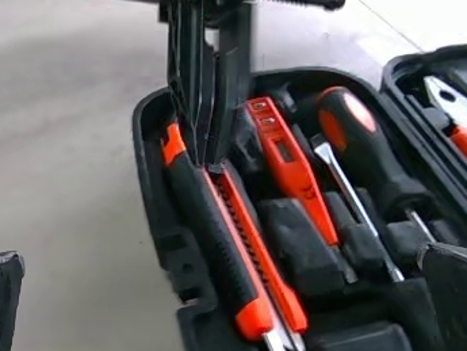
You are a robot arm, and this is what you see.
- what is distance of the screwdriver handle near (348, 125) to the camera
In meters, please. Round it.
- Somewhere near 0.26 meters.
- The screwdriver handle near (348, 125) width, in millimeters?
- About 23 millimeters across.
